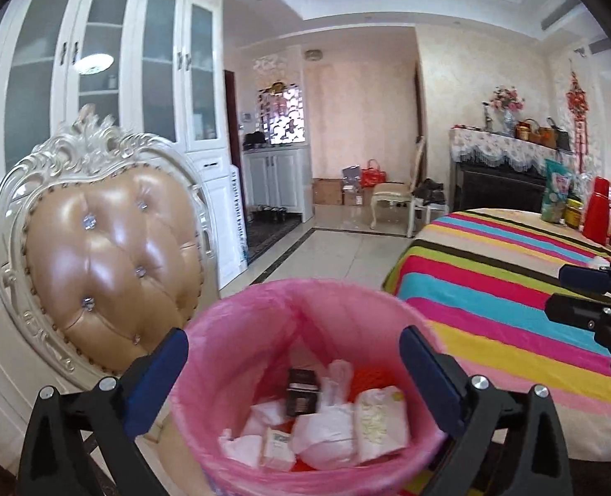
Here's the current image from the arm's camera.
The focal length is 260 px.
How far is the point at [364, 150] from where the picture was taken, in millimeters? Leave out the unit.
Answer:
3848
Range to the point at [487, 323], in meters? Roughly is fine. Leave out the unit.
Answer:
0.24
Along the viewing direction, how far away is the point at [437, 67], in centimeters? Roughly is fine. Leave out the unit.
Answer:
197
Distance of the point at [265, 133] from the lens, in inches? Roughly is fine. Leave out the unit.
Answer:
128
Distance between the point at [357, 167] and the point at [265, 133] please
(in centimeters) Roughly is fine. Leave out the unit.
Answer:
155
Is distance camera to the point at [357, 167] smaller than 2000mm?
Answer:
nope
